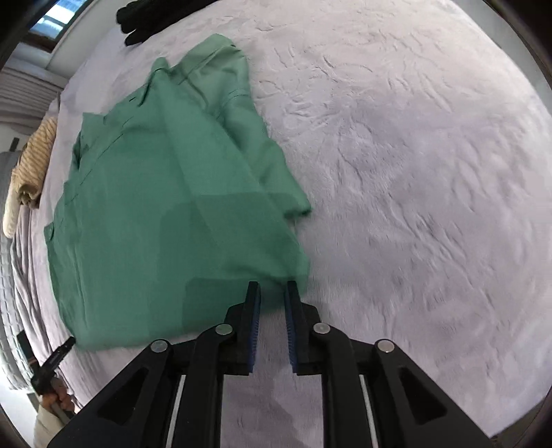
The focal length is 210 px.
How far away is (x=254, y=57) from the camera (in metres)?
0.14

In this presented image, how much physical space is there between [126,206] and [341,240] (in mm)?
161

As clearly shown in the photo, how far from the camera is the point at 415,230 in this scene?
103 mm

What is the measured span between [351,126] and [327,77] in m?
0.05

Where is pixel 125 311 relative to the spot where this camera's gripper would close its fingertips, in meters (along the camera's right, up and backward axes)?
(-0.118, -0.020, -0.004)

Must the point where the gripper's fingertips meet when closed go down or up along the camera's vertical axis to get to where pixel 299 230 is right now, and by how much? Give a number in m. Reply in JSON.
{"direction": "up", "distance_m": 0.042}

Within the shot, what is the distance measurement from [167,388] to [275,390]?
0.321 feet

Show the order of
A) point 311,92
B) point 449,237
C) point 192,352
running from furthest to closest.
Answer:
point 311,92
point 449,237
point 192,352

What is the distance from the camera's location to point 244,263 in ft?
0.38

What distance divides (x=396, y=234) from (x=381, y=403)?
0.09 meters

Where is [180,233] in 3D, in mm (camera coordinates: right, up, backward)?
(-60, 4, -130)

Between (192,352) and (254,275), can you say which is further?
(254,275)

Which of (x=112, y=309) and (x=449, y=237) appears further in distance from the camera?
(x=112, y=309)

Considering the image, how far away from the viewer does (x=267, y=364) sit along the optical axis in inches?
4.90

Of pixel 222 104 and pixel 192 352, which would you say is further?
pixel 222 104

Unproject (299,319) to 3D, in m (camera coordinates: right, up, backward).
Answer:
(0.010, -0.031, -0.079)

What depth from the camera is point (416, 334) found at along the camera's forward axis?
0.10m

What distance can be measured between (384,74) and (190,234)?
7.11 inches

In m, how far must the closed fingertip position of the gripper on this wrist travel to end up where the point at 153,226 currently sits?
0.10

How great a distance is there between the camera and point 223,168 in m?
0.12

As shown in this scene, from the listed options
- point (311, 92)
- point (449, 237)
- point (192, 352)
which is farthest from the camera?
point (311, 92)

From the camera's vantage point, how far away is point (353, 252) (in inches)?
4.51

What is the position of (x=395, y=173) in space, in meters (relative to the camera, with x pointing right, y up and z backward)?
(0.073, 0.040, -0.109)

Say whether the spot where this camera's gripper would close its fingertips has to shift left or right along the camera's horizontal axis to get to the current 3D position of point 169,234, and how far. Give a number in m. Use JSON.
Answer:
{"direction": "left", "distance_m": 0.071}

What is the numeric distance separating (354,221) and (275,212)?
4.5 cm

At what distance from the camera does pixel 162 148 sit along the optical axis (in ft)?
0.49

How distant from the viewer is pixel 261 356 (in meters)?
0.13
